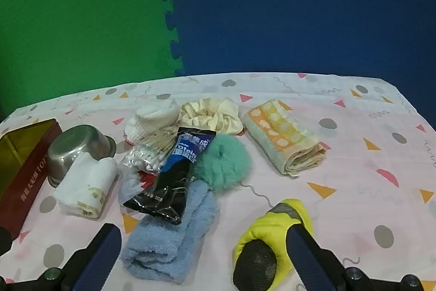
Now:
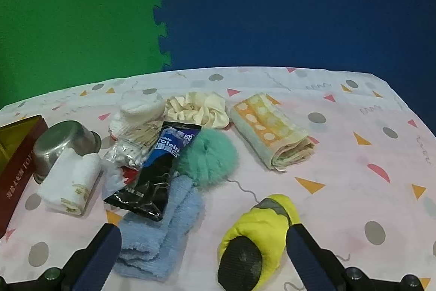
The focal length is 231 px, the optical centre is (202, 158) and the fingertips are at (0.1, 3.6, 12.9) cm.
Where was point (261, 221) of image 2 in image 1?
[275, 224]
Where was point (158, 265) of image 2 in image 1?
[175, 267]
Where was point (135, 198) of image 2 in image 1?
[154, 202]
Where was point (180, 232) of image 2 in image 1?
[197, 235]
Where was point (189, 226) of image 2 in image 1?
[205, 229]
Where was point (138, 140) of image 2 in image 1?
[154, 145]
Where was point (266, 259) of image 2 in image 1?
[280, 261]
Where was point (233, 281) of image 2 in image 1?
[248, 283]
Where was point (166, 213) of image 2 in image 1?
[184, 217]
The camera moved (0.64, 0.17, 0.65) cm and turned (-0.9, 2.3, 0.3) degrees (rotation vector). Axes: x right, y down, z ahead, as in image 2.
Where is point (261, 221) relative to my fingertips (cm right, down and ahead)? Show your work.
Same point in image 1: (275, 224)
Lens distortion: small
Corrected for the turn = (275, 224) rotated by (0.9, -2.3, -0.3) degrees = (265, 219)
Parallax in x = 265 - 261 = 4 px, too small to triangulate
Depth by eye ≈ 17.5 cm
Right of the camera ≈ 4.7 cm
Down from the camera ≈ 5.0 cm
From the fingertips = (right, down, depth) - fingertips = (4.7, 5.0, 17.5) - (0.1, 3.6, 12.9) = (4.6, 1.4, 4.6) cm
If I closed now, would that point be between the fingertips? no
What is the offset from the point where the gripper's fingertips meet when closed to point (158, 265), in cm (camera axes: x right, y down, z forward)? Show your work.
Same point in image 1: (175, 267)
Lens distortion: too large to triangulate
Depth by eye ≈ 16.7 cm
Right of the camera ≈ -3.5 cm
Down from the camera ≈ 8.4 cm
From the fingertips = (right, down, depth) - fingertips = (-3.5, 8.4, 16.7) - (0.1, 3.6, 12.9) = (-3.6, 4.8, 3.8) cm
If I closed now, would that point be between the fingertips? no
